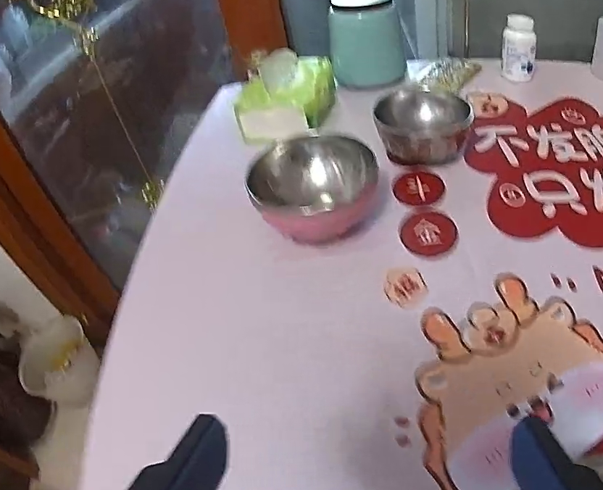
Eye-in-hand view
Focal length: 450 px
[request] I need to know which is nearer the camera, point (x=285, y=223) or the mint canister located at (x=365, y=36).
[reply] Point (x=285, y=223).
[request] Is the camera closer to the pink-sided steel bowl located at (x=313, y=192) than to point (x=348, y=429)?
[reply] no
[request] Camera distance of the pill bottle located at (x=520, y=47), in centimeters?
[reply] About 55.1 cm from the camera.
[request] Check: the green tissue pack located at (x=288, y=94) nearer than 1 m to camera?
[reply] yes
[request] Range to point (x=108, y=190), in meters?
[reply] 1.021 m or so.
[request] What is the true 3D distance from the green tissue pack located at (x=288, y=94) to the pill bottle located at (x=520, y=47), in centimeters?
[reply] Estimated: 34.2 cm.
